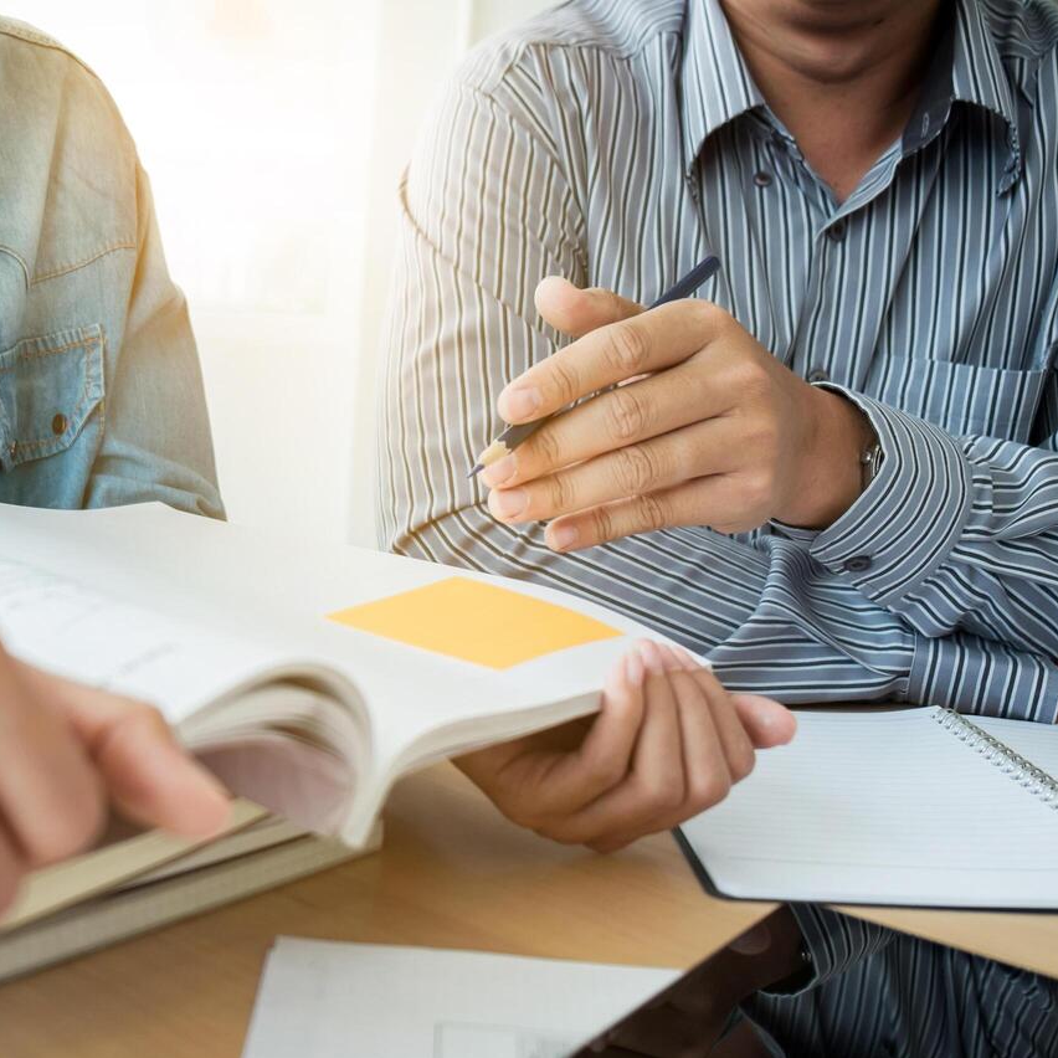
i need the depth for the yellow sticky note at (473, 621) 521 mm.
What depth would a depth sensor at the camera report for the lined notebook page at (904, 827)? 549 mm.
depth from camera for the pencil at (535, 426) 622 mm.
